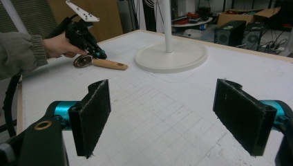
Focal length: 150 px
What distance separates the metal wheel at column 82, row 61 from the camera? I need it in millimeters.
469 millimeters.

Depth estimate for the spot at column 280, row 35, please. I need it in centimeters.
174 centimeters.

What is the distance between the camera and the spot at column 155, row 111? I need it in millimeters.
259 millimeters.

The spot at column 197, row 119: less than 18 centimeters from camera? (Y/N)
N.

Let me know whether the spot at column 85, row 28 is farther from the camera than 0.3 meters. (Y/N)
Y.

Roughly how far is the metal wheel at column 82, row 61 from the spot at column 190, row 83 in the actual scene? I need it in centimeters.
34 centimeters.

